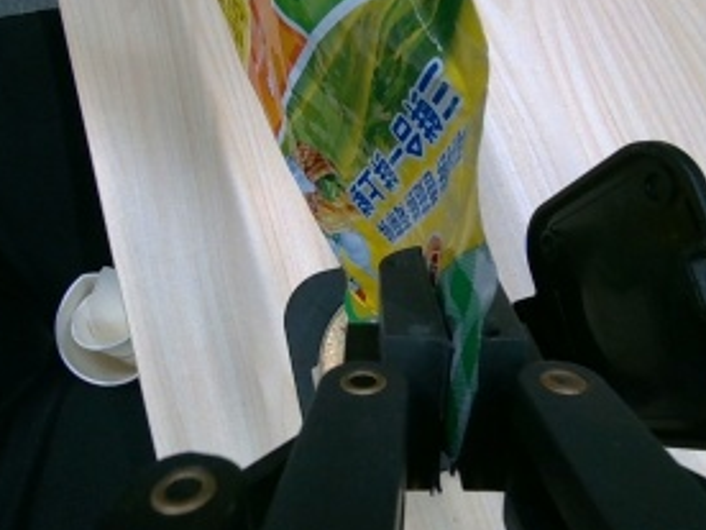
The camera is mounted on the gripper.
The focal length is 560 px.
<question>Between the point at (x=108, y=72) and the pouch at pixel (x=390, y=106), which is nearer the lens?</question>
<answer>the pouch at pixel (x=390, y=106)</answer>
